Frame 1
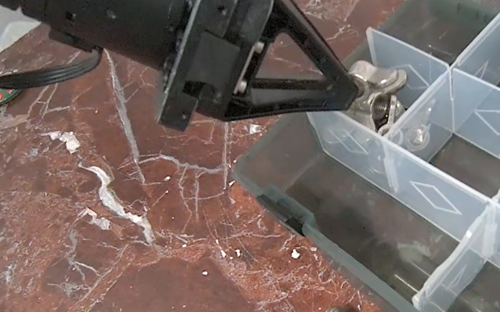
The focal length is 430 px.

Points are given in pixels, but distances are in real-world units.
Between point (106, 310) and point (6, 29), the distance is 49.7 centimetres.
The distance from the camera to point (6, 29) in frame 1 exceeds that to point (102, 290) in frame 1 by 36.8 centimetres.
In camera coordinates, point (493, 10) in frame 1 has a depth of 28.8 centimetres.
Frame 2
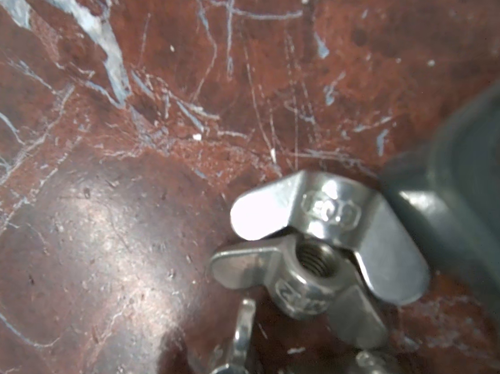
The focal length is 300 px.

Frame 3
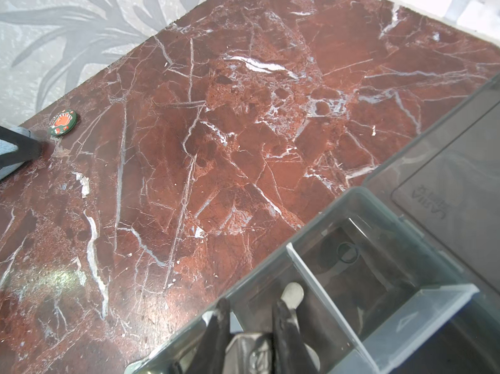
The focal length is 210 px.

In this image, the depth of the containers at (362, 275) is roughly 16.6 centimetres.
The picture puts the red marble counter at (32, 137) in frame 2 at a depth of 10.6 centimetres.
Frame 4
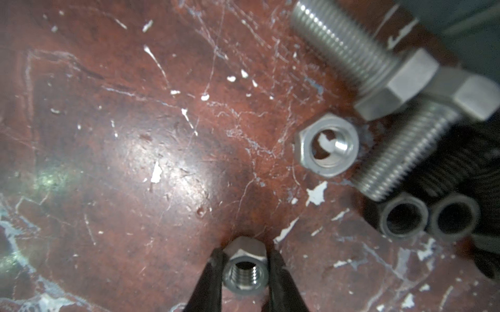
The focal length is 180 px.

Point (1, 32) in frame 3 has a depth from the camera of 35.5 centimetres.
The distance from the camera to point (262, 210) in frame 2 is 9.3 centimetres.
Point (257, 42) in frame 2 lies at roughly 10.2 centimetres from the camera.
